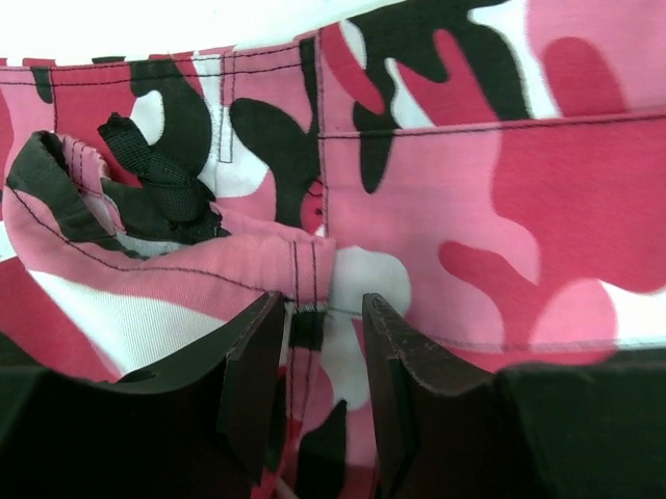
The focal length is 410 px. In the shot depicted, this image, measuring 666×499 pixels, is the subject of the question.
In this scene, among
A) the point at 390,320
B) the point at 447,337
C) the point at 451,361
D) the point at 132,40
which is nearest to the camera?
the point at 451,361

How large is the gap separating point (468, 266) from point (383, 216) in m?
0.034

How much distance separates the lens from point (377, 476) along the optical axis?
0.568 feet

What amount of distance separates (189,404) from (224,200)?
133 millimetres

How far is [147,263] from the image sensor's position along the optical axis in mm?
168

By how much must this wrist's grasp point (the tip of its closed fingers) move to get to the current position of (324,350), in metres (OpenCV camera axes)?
(0.001, 0.024, 0.024)

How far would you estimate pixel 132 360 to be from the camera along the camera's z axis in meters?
0.145

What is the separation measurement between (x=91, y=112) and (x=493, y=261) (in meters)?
0.197

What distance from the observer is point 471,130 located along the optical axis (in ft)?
0.385

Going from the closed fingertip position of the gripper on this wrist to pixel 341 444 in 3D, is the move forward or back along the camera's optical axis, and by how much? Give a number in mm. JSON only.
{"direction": "forward", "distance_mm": 29}

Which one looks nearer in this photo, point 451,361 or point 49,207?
point 451,361

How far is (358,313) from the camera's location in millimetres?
161

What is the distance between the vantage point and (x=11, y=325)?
0.178 m

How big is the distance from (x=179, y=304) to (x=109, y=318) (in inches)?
1.02

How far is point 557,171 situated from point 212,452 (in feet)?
0.369

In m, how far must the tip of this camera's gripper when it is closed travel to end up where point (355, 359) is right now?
0.036

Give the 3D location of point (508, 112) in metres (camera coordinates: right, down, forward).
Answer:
(0.048, -0.040, 0.113)

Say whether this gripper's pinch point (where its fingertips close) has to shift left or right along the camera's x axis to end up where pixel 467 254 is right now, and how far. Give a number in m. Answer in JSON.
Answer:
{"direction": "right", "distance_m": 0.047}

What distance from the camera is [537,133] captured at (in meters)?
0.114

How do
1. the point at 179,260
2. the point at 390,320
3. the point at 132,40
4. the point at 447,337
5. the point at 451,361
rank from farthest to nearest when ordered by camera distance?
the point at 132,40 > the point at 179,260 > the point at 447,337 > the point at 390,320 > the point at 451,361

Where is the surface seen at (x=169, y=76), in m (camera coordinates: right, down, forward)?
(-0.075, -0.081, 0.182)

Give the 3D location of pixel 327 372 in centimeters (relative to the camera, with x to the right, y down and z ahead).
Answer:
(-0.4, 5.0, 17.5)

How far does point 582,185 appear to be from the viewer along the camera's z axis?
11.7 cm

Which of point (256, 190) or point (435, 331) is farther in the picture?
point (256, 190)

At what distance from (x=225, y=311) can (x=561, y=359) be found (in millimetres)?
116

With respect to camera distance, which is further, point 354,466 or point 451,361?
point 354,466

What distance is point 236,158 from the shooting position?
175 millimetres
